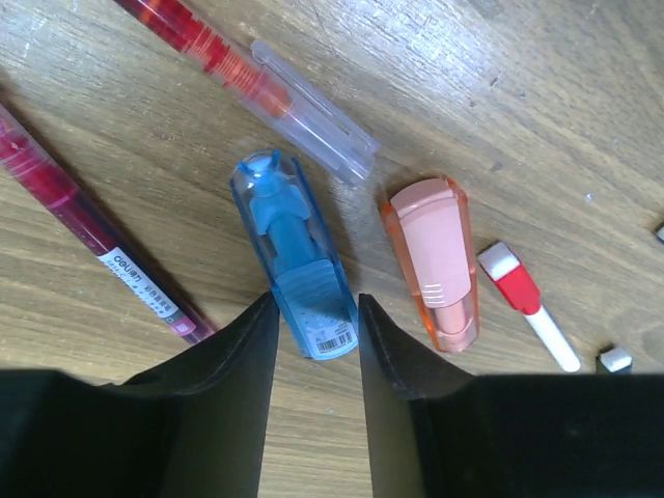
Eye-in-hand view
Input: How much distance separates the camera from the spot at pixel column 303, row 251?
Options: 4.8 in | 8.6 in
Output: 4.8 in
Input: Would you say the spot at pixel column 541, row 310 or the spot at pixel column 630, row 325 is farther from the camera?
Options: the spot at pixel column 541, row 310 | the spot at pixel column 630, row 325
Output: the spot at pixel column 630, row 325
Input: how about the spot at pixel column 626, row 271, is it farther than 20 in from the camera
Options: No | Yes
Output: No
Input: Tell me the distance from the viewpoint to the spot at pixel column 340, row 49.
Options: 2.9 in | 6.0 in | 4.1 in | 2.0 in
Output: 4.1 in
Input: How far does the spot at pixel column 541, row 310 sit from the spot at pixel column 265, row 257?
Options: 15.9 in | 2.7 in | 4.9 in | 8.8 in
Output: 4.9 in
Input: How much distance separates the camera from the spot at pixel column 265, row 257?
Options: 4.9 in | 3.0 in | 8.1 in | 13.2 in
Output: 4.9 in
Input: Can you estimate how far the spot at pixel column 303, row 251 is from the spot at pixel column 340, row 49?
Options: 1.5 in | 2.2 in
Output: 2.2 in
